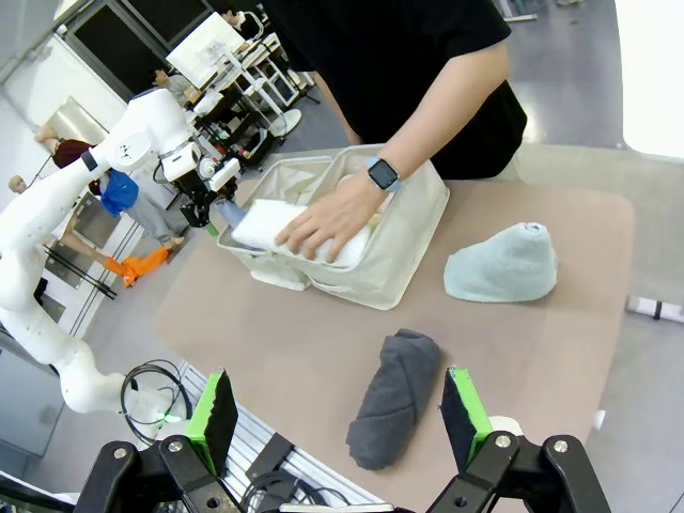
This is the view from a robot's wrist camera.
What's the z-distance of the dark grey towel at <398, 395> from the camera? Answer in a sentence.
The distance from the camera to the dark grey towel at <398, 395> is 0.519 metres.
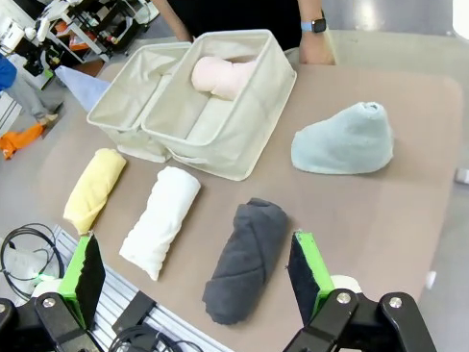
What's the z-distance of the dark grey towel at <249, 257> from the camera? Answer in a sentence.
The distance from the camera to the dark grey towel at <249, 257> is 0.519 metres.
